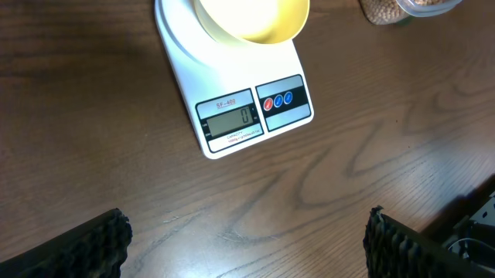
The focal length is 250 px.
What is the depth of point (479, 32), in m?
0.530
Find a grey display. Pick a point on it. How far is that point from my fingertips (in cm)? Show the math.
Where the fingertips would meet: pixel (247, 227), depth ≈ 9.5 cm
Grey display: pixel (236, 119), depth ≈ 27.9 cm
Forward = object depth - fingertip depth = 27.9 - 9.5 = 18.4 cm
Right of the fingertips ≈ -1.4 cm
Down from the fingertips ≈ -5.5 cm
Straight-line distance = sqrt(forward^2 + right^2 + down^2) = sqrt(18.4^2 + (-1.4)^2 + (-5.5)^2) = 19.3 cm
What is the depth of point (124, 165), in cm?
24.8
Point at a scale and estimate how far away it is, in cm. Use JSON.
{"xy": [241, 81], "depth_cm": 28.1}
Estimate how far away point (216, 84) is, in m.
0.270
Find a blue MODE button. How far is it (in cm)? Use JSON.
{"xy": [288, 96], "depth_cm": 30.7}
